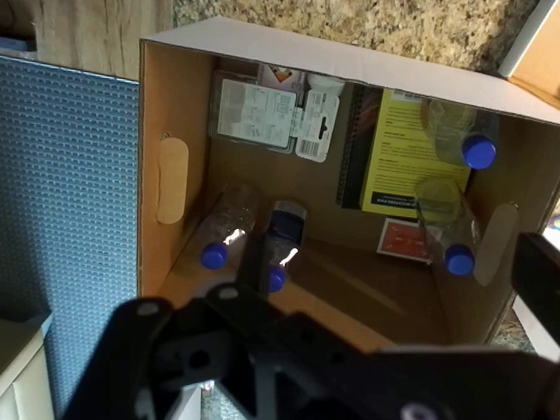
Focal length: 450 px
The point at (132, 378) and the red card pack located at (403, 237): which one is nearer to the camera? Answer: The point at (132, 378) is closer to the camera.
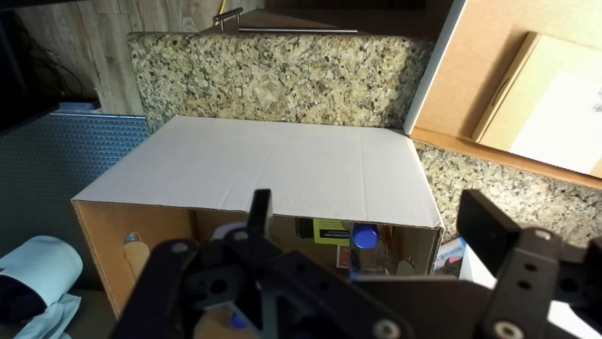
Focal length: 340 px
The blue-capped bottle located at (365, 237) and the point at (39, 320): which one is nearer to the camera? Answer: The blue-capped bottle located at (365, 237) is closer to the camera.
